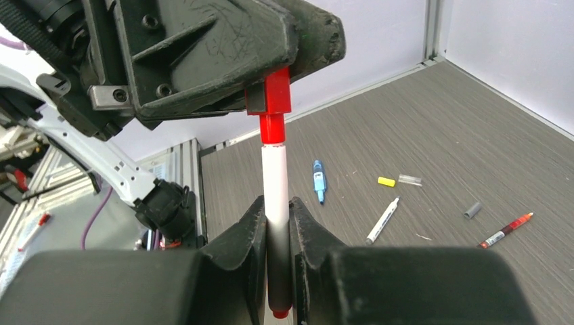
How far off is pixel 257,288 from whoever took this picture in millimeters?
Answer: About 87 mm.
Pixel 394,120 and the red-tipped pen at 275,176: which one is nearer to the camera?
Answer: The red-tipped pen at 275,176.
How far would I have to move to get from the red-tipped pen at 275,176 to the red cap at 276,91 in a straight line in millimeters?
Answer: About 32 mm.
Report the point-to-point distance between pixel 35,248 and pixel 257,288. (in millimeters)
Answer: About 899 mm.
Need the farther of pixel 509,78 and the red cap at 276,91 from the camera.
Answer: Pixel 509,78.
